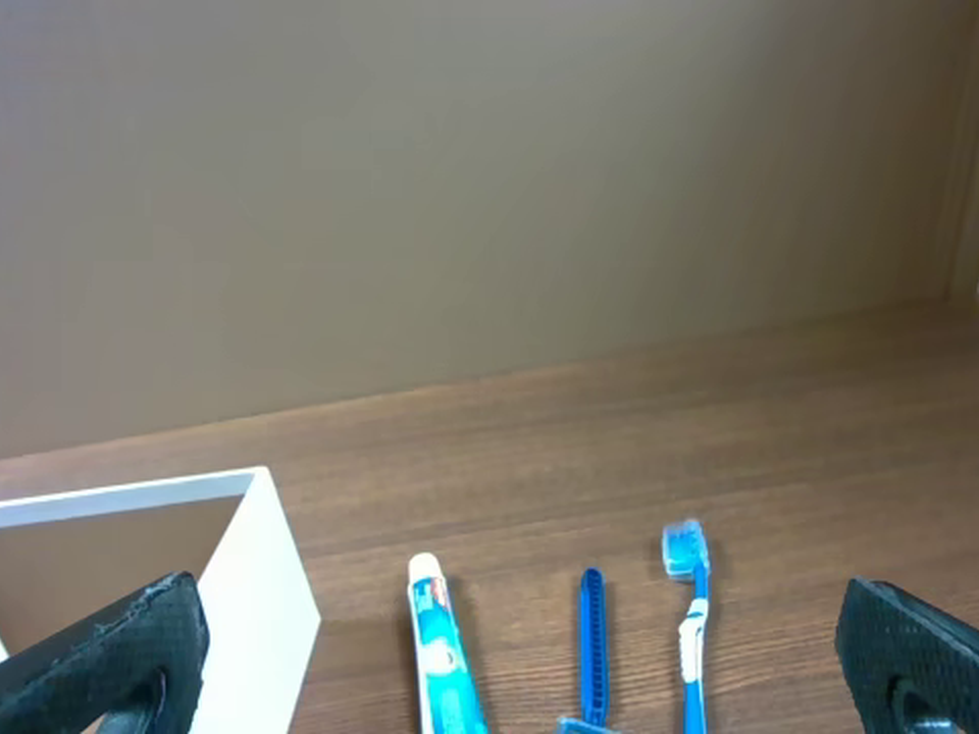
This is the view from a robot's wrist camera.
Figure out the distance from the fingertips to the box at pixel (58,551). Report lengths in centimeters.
34 cm
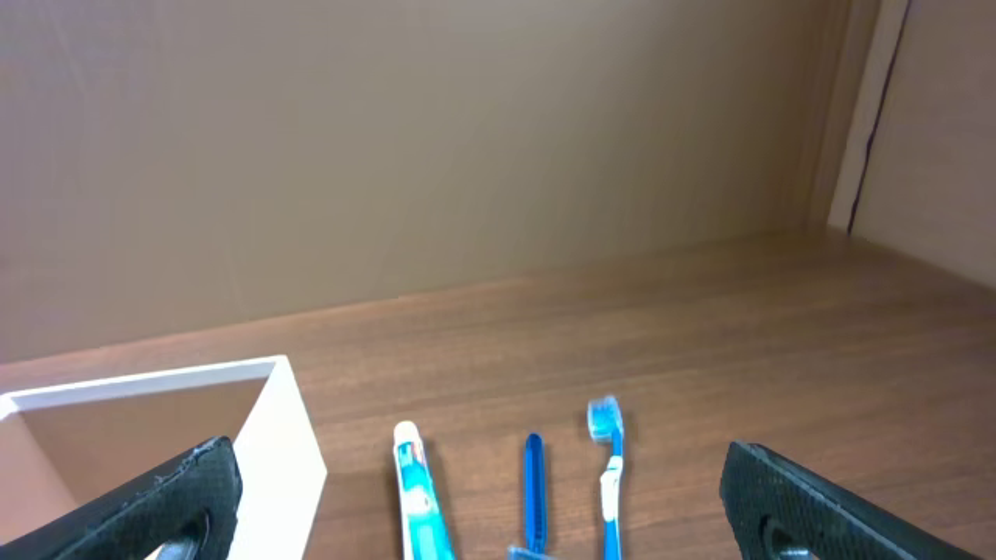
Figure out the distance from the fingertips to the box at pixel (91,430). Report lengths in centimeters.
36 cm
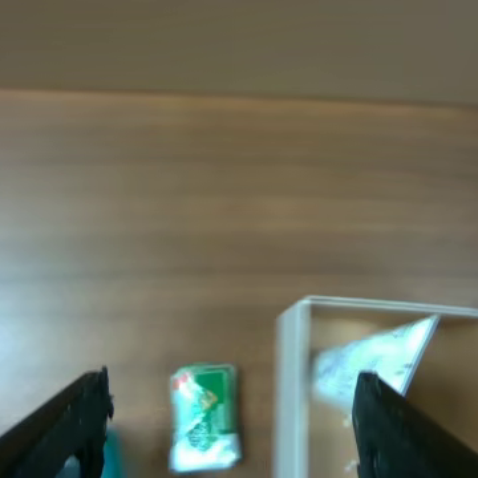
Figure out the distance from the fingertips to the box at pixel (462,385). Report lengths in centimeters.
43 cm
